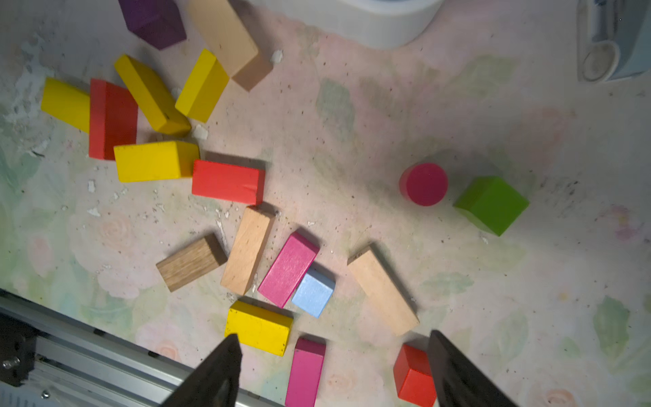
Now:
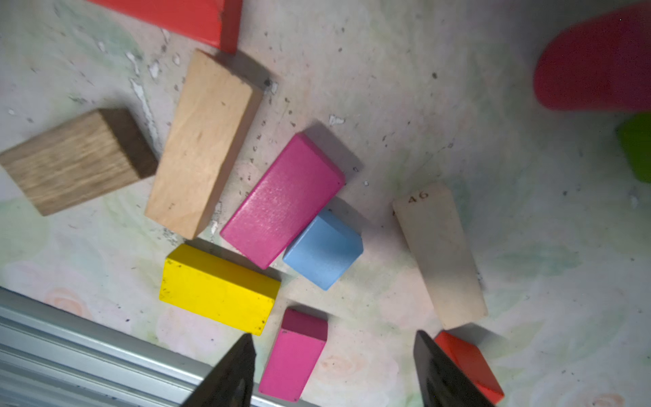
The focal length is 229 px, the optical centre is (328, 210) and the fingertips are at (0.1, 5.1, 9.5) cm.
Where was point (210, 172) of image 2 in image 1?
[252, 258]
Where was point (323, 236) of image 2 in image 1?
[311, 285]
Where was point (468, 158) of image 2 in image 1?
[381, 231]
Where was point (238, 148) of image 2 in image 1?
[265, 243]
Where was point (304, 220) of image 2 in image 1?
[300, 276]
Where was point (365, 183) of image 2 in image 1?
[331, 252]
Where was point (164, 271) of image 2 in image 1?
[228, 317]
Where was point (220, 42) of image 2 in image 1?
[255, 203]
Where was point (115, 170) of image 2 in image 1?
[208, 263]
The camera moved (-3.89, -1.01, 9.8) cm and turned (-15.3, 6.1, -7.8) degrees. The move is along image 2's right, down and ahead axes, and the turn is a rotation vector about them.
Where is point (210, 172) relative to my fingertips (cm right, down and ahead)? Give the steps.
In image 1: (252, 258)
Lens distortion: small, but non-square pixels can throw off triangulation
Estimated depth ≈ 9.9 cm
Right of the camera = (x − centre x) × depth / focal length = (210 − 328) × 9.9 / 229 = -5.1 cm
Down from the camera = (y − centre y) × depth / focal length = (172 − 210) × 9.9 / 229 = -1.6 cm
Offset = (right, down, depth) − fingertips = (-5.1, -1.6, 9.9) − (0.1, 5.1, 9.5) = (-5.2, -6.7, 0.4) cm
Would the fingertips close on that exact spot? no
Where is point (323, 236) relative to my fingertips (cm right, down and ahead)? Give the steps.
In image 1: (311, 285)
Lens distortion: small
Without the rotation = (311, 285) rotated by (15.3, -6.1, 7.8) degrees = (282, 218)
Parallax in x = 282 − 323 = -41 px
Pixels from centre = 282 − 328 = -46 px
Depth = (focal length × move right − pixels from centre × move ahead) / parallax = (229 × (-3.89) − (-46) × 9.8) / (-41) = (-890.81 − (-450.8)) / (-41) = -440.01 / (-41) = 10.7 cm
Right of the camera = (x − centre x) × depth / focal length = (323 − 328) × 10.7 / 229 = -0.2 cm
Down from the camera = (y − centre y) × depth / focal length = (236 − 210) × 10.7 / 229 = 1.2 cm
Offset = (right, down, depth) − fingertips = (-0.2, 1.2, 10.7) − (0.1, 5.1, 9.5) = (-0.3, -3.9, 1.2) cm
Would the fingertips close on that exact spot? no
